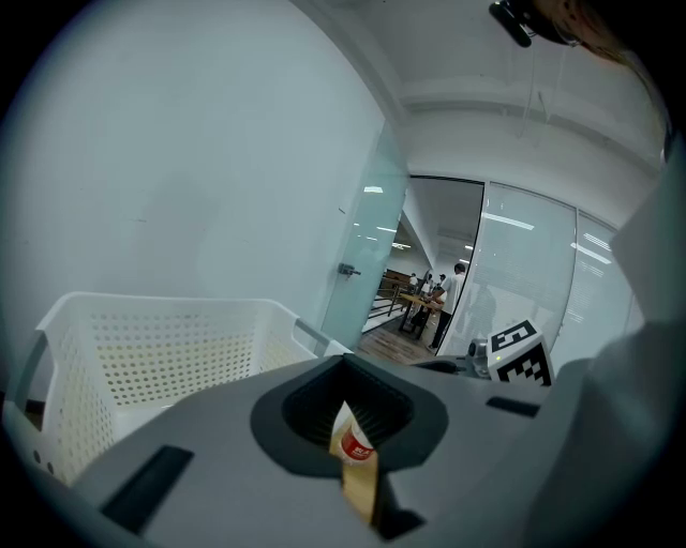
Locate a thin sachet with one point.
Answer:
(353, 448)

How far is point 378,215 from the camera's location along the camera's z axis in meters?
1.413

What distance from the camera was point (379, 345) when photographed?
2359 mm

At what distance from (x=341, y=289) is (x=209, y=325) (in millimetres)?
1042

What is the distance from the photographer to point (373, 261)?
156.5 centimetres

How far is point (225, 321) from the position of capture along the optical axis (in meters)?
0.251

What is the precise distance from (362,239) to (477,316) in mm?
1357

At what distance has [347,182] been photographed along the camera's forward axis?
109.7 centimetres

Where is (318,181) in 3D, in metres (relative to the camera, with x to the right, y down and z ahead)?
(-0.143, -0.571, 0.903)

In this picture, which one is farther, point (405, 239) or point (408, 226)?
point (405, 239)

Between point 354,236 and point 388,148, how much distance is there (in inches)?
36.08

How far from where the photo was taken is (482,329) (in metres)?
1.264

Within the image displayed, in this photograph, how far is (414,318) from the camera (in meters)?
3.396

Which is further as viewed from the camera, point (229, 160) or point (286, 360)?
point (229, 160)

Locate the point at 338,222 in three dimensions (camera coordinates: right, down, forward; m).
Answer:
(-0.031, -0.388, 1.156)

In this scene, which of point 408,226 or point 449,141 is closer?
point 449,141

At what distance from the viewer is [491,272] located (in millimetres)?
1253

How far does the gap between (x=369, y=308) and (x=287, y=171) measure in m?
1.556
